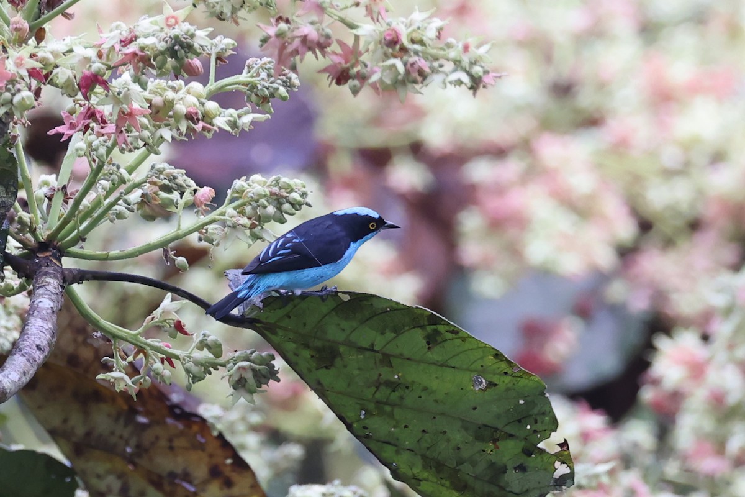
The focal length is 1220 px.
In the real world, how wide is the flower stem near [154, 243]?
Answer:
0.005 m
What is the true length of the flower stem near [154, 243], not its size in pixels?
Answer:
0.099 m
Give an estimate of the distance between the flower cluster near [145, 84] and the bird near [305, 256].
Answer:
0.187 m
Would you say the flower cluster near [145, 84] or the bird near [305, 256] is farther from the camera?
Answer:
the bird
From this photo, how wide is the bird near [305, 256]?
Answer:
0.038 m
Length of the flower cluster near [145, 84] (longest side)?
Answer:
0.145 m
